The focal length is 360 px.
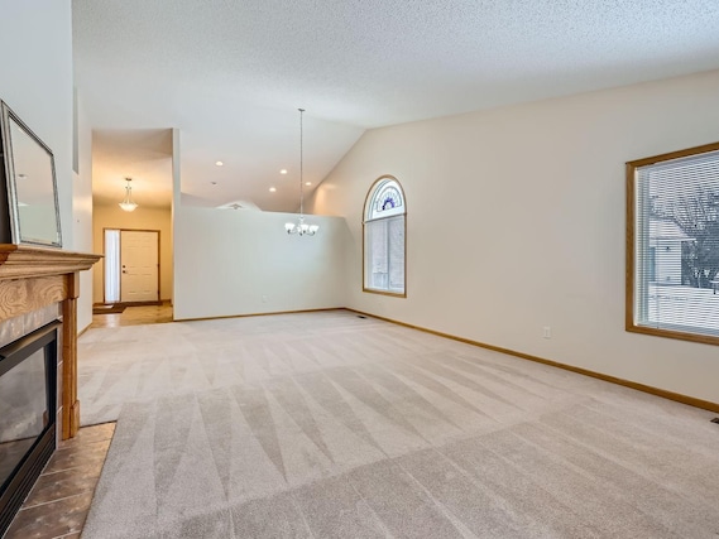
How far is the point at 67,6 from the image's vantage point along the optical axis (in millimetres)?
2830

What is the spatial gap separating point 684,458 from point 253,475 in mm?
2654

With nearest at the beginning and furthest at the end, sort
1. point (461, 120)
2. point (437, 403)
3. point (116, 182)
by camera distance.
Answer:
point (437, 403) → point (461, 120) → point (116, 182)

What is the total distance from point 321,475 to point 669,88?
4.33 meters

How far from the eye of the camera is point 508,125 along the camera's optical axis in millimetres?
4666

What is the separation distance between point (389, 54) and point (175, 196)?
5.16 meters

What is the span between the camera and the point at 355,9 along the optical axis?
2.95 m

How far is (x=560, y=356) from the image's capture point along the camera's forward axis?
13.6ft

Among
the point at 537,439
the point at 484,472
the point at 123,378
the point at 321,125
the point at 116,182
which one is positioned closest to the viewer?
the point at 484,472

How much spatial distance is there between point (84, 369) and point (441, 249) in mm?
4960

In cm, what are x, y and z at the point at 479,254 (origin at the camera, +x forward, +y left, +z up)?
(510, -171, 22)

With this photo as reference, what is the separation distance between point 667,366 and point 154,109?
7580 millimetres

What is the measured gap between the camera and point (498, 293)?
4.84 meters

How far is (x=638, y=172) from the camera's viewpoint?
3.53 meters

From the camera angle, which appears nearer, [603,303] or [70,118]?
[70,118]

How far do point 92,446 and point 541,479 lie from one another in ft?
9.20

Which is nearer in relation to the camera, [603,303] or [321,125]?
[603,303]

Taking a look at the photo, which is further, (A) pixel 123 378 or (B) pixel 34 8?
(A) pixel 123 378

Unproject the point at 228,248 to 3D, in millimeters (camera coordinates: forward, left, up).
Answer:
(7531, 2811, 462)

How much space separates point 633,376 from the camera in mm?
3529

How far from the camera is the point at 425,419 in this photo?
9.00ft

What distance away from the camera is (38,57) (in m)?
2.30

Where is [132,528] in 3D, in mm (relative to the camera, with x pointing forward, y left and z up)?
(1604, 1039, -1181)
